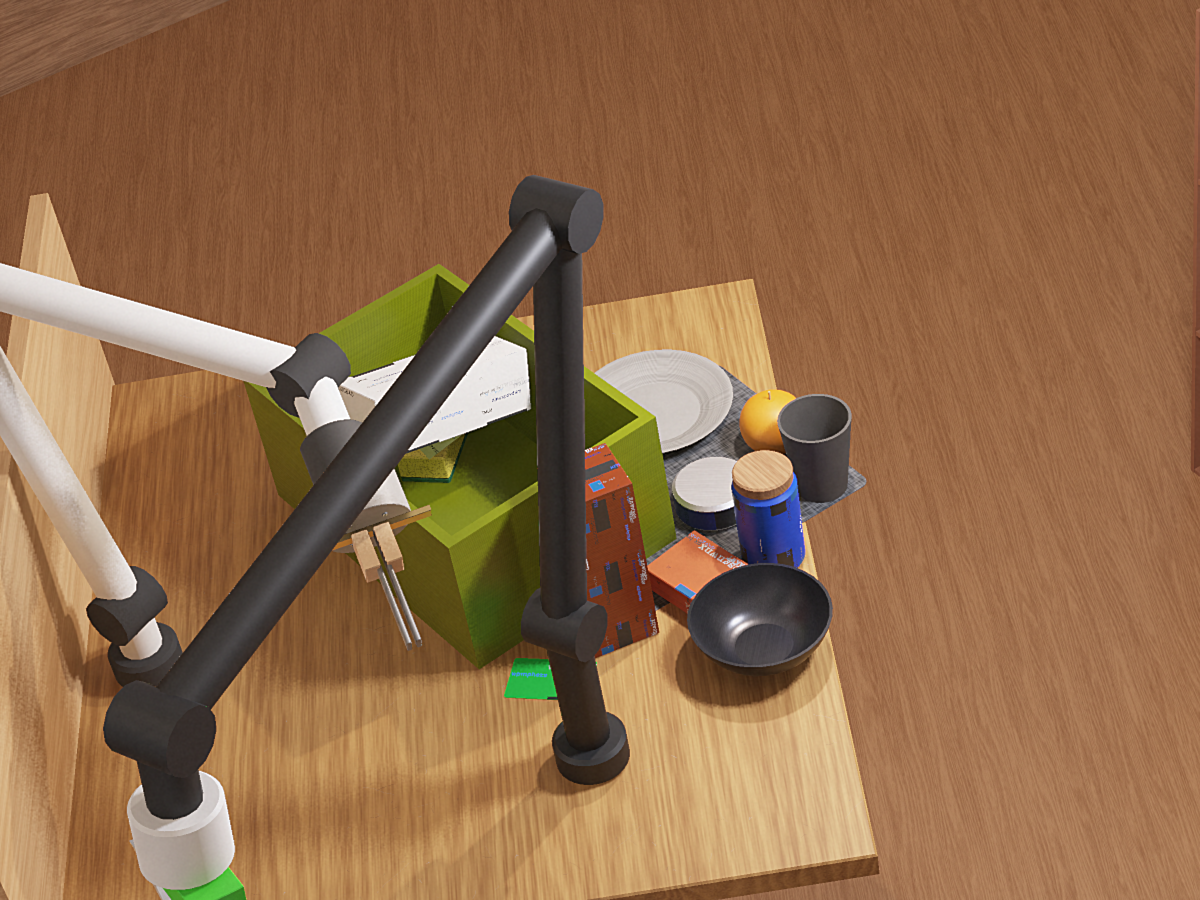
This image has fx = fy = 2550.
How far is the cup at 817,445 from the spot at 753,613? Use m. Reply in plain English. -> The actual distance between the cup at 817,445 and the spot at 753,613 is close to 0.19 meters.
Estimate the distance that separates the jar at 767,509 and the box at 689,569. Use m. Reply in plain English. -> The estimated distance from the box at 689,569 to the jar at 767,509 is 0.11 meters.
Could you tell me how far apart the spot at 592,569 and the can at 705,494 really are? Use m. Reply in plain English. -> The distance from the spot at 592,569 to the can at 705,494 is 0.23 meters.
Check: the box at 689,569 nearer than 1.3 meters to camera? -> No.
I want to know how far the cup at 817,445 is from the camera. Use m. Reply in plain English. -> Relative to the camera, the cup at 817,445 sits at a depth of 2.61 meters.
